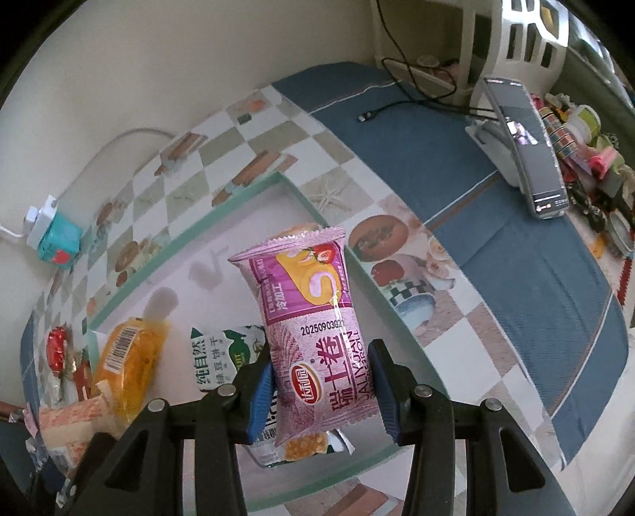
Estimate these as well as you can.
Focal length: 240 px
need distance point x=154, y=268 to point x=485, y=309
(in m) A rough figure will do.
0.30
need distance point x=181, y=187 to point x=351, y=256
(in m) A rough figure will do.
0.25
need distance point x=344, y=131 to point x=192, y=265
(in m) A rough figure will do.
0.22
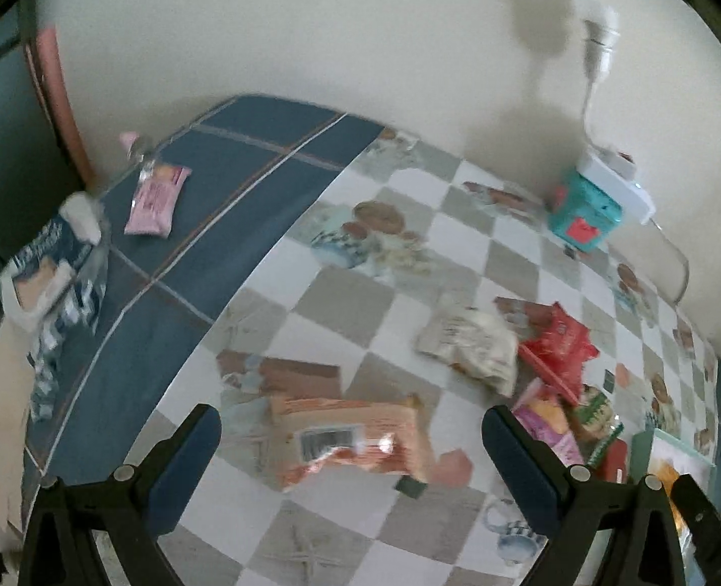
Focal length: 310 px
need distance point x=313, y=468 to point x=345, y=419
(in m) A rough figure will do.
0.03
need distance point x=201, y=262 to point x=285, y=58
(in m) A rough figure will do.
0.37
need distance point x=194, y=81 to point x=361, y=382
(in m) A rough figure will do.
0.64
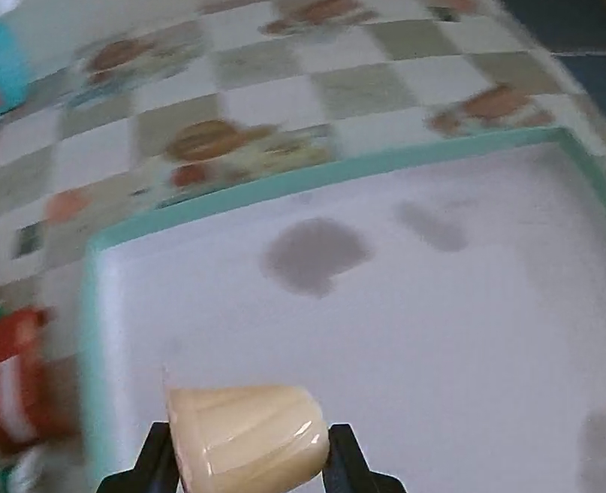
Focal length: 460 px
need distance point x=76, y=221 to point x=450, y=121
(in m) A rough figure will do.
0.25
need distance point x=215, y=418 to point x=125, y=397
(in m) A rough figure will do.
0.12
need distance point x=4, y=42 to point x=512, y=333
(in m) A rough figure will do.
0.45
